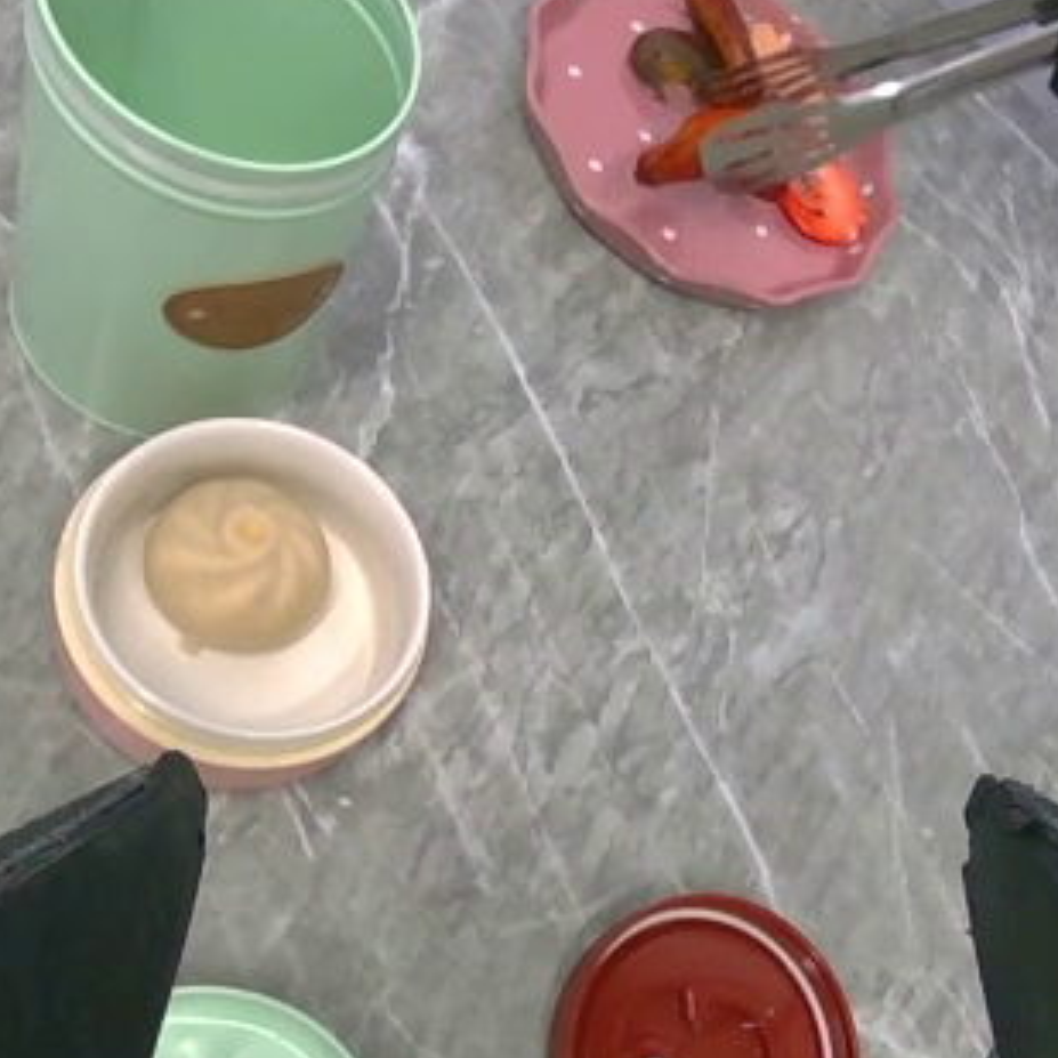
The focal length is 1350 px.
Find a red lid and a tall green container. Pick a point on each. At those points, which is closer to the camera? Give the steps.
Red lid: pixel (700, 1022), depth ≈ 48.2 cm
Tall green container: pixel (220, 39), depth ≈ 42.7 cm
Compare the depths: 42.7 < 48.2
Closer to the camera: tall green container
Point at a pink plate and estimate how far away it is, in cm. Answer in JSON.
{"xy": [717, 244], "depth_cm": 61.3}
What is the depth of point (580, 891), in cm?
48.7
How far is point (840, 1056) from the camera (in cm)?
49.7
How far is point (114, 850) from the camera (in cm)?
12.6
